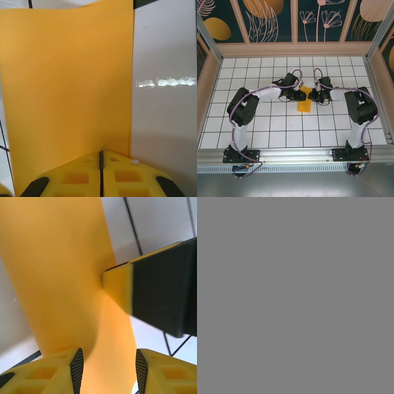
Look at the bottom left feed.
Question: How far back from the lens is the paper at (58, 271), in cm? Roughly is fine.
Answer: Looks like 12 cm.

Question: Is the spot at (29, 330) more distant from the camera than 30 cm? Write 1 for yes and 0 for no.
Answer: 0

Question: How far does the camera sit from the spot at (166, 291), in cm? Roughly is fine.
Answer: 9 cm, roughly.

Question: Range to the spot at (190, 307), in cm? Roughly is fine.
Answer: About 10 cm.

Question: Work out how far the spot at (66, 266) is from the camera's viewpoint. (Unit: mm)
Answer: It's about 118 mm away.

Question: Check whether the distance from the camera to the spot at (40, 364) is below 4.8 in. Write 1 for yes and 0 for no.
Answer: 1

